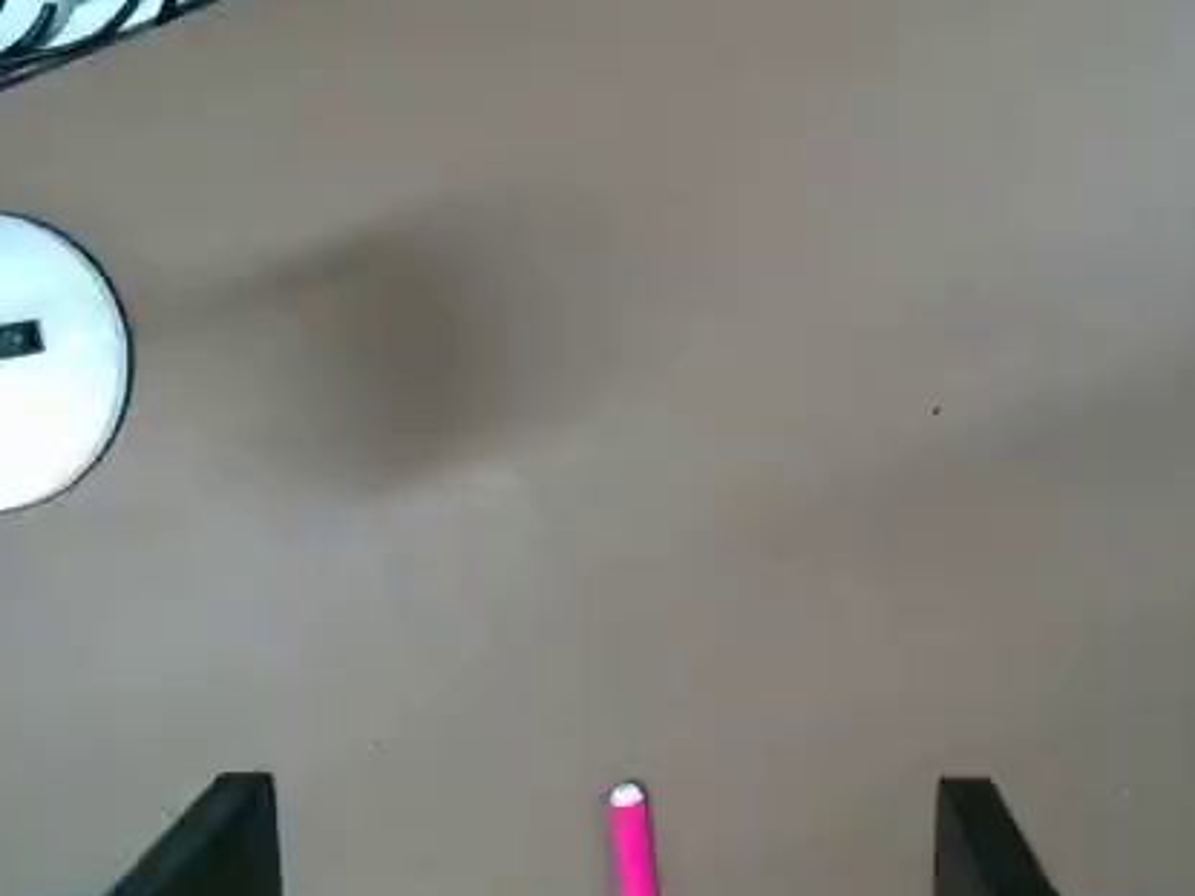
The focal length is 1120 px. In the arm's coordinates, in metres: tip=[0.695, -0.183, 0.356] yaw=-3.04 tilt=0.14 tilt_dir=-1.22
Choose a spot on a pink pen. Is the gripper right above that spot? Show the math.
Pink pen: pixel (632, 848)
Spot straight below the gripper: (697, 550)
Error right in the picture ~ -0.030 m
Error up in the picture ~ -0.135 m
Picture right, in the arm's axes = (cos(yaw), sin(yaw)) = (cos(-3.04), sin(-3.04)) = (-0.995, -0.101)
Picture up, in the arm's axes = (-sin(yaw), cos(yaw)) = (0.101, -0.995)
Move = error right * picture right + error up * picture up = -0.030 * (-0.995, -0.101) + (-0.135) * (0.101, -0.995) = (0.016, 0.137) m
Target = tip + move = (0.695, -0.183) + (0.016, 0.137) = (0.711, -0.046) m
Distance to move = sqrt(0.016**2 + 0.137**2) = 0.138 m
Lined up (within 0.02 m)? 0.138 >= 0.02, so no
